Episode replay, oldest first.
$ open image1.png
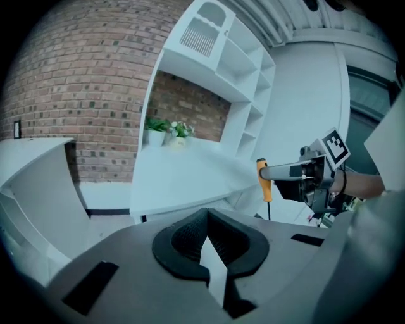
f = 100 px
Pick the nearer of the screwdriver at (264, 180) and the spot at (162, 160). the screwdriver at (264, 180)
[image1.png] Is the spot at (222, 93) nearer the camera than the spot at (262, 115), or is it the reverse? the spot at (222, 93)
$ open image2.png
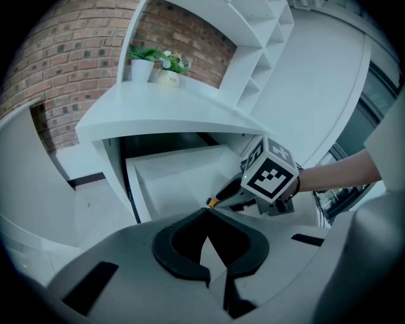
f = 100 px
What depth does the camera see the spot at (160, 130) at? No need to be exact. 9 cm
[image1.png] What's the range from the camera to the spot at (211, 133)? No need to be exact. 97 cm
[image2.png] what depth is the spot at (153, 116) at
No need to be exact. 8 cm
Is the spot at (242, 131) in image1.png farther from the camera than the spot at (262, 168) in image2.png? yes
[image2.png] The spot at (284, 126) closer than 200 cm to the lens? yes
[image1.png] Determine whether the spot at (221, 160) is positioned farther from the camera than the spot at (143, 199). yes
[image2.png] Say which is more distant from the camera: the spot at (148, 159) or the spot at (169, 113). the spot at (148, 159)
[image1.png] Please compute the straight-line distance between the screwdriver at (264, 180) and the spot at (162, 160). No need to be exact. 38 cm
